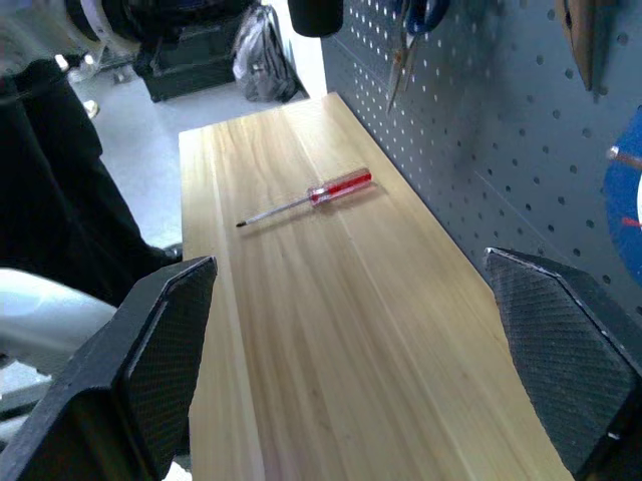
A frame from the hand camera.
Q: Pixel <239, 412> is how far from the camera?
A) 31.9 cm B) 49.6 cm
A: A
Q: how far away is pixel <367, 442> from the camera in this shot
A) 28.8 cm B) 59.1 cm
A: A
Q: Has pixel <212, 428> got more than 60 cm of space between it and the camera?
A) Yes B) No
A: B
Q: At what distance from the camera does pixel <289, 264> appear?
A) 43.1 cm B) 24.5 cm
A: A
